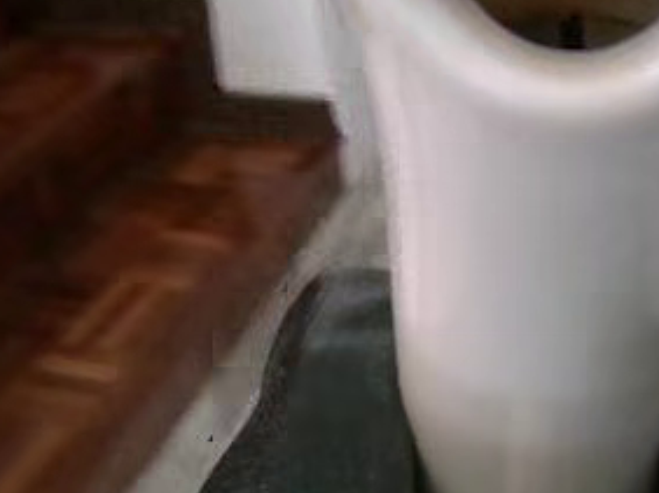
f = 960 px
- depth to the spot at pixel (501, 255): 5.7cm
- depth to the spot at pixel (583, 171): 5.3cm
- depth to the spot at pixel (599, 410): 6.2cm
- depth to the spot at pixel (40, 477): 94.5cm
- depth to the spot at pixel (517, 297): 5.8cm
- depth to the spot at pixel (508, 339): 5.9cm
